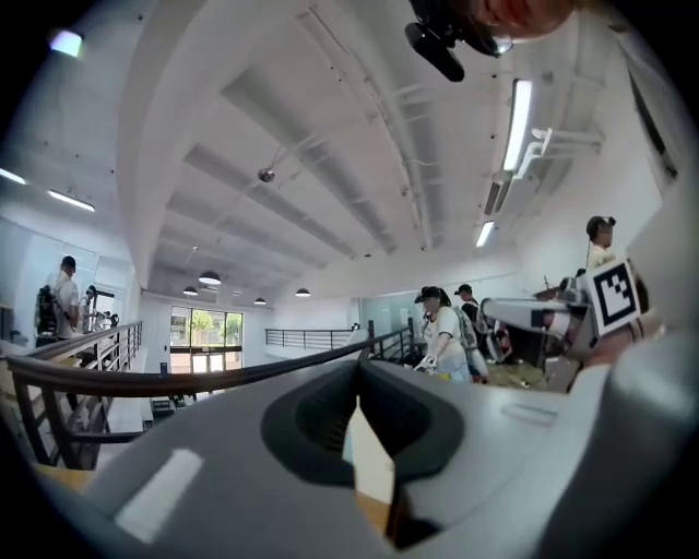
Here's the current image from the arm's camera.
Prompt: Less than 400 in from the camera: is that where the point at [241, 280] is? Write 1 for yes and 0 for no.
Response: 1

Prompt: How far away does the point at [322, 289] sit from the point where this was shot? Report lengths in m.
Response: 6.351

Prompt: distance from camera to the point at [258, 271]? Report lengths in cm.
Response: 587.0

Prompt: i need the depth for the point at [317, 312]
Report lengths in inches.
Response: 247.7

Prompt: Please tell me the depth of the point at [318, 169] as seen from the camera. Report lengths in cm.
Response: 239.4

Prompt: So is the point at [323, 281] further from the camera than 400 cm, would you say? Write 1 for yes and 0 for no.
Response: 1

